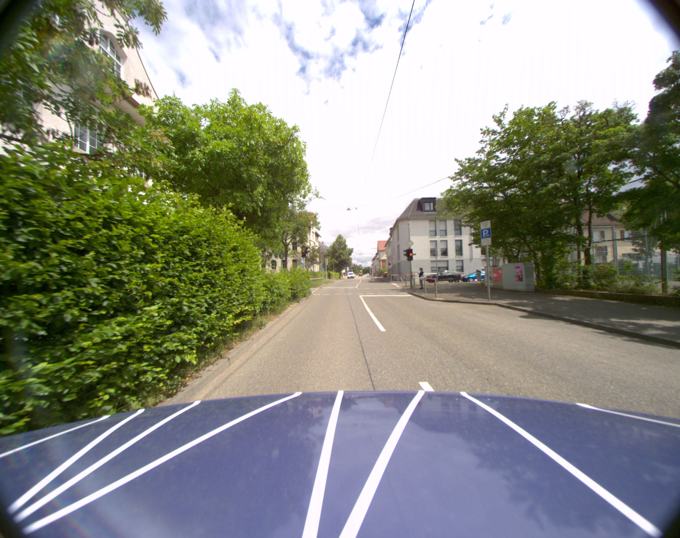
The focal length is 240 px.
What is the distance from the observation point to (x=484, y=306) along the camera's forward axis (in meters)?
9.89

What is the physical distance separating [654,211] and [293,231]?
13099 mm

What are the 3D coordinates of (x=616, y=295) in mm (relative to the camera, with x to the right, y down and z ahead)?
(10446, 883, 9048)

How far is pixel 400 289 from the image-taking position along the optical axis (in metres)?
19.8

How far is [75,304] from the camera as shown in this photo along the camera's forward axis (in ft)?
5.89

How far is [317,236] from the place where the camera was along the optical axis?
222 ft

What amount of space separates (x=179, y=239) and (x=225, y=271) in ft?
5.19

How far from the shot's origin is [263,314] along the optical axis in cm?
721

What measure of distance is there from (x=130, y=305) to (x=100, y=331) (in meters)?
0.31

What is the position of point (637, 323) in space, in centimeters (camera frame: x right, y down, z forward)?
(789, 138, 637)

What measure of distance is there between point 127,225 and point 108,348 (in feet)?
3.72

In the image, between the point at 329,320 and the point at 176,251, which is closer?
the point at 176,251

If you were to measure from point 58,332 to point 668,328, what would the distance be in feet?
35.7

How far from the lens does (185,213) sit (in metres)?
3.43

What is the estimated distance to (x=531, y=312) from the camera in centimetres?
852

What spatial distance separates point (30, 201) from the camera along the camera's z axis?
154 cm

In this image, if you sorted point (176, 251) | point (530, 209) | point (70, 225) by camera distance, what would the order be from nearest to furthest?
point (70, 225), point (176, 251), point (530, 209)

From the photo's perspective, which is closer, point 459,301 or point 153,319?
point 153,319

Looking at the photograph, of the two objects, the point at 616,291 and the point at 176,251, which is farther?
the point at 616,291

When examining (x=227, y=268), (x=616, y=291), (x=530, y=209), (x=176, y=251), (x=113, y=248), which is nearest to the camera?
(x=113, y=248)

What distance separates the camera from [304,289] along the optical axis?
1243 cm

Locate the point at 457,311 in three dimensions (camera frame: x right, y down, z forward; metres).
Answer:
(4.58, 1.56, 9.42)

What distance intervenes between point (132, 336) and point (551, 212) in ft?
45.4
